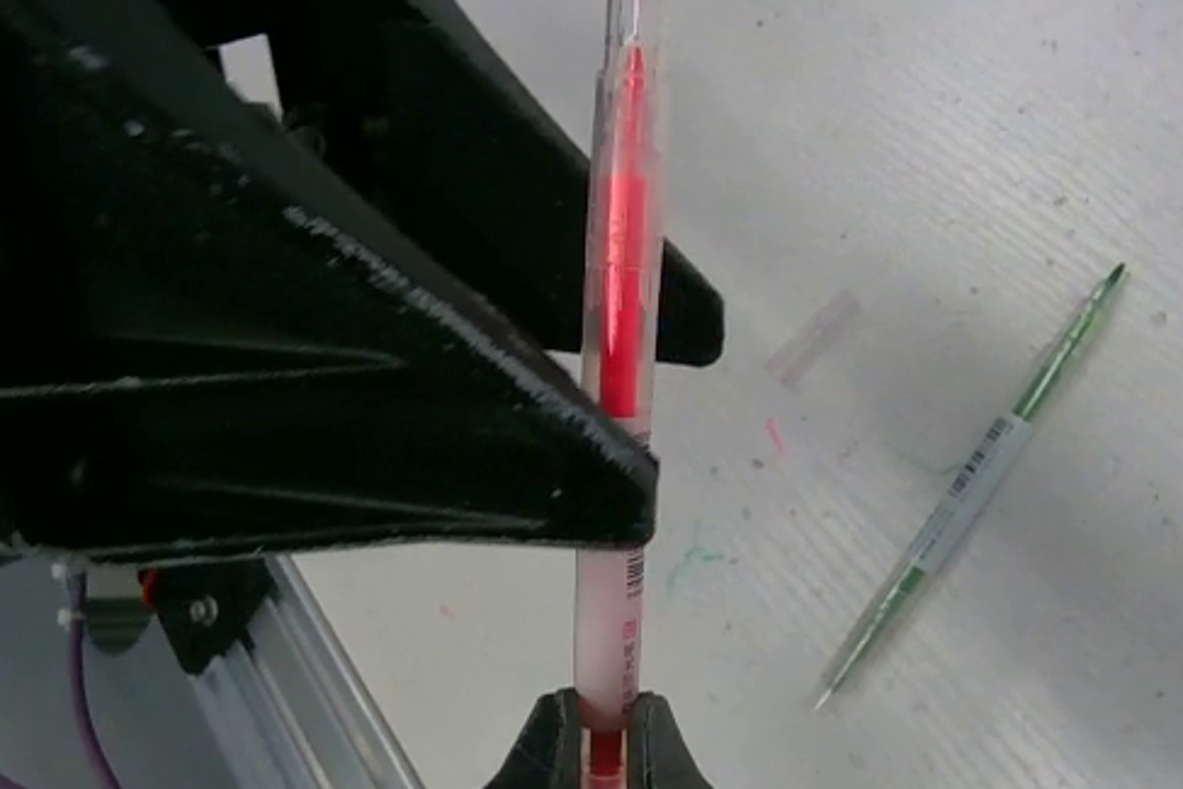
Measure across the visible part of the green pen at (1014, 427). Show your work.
Real size: about 14.4 cm
Edge pixels: (823, 707), (1123, 268)
Size in pixels = sqrt((1123 - 823)^2 + (707 - 268)^2) = 532 px
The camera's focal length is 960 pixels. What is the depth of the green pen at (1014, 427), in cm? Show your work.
Distance = focal length * real size / size in pixels = 960 * 14.4 / 532 = 26.0 cm
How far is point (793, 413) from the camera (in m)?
0.295
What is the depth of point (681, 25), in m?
0.325
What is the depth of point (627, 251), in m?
0.122
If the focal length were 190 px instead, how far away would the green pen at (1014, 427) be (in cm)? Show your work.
Distance = focal length * real size / size in pixels = 190 * 14.4 / 532 = 5.1 cm
